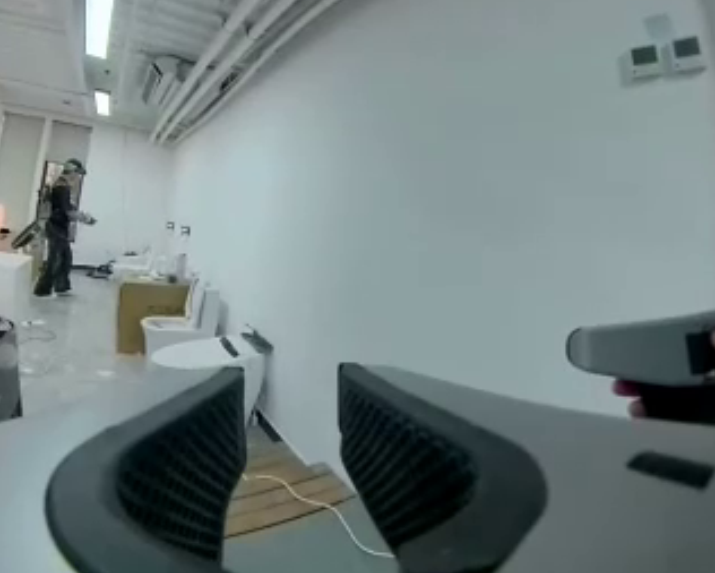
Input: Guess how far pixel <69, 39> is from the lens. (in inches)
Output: 73 in.
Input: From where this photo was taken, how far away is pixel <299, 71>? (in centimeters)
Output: 190 cm.
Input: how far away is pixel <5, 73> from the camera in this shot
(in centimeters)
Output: 240 cm.
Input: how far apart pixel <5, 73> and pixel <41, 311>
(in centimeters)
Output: 328 cm.
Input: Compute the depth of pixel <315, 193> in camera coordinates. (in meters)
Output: 1.73 m.
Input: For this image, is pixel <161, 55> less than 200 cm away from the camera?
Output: No.
